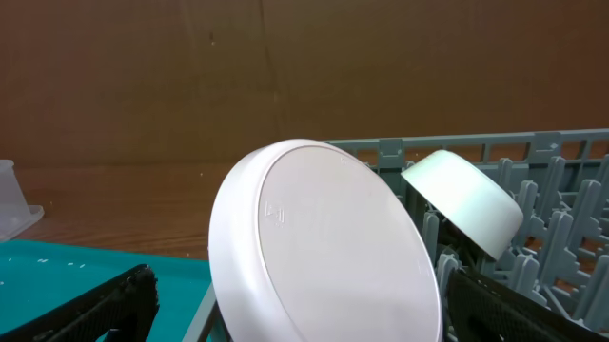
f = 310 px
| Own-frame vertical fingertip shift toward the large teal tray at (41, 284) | down |
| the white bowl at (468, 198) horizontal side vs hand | right |
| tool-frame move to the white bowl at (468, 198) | right: 13.9 cm, then down: 5.7 cm, then forward: 15.3 cm |
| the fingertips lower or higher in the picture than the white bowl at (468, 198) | lower |
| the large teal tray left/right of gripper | left |
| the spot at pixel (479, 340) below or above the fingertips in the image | below |
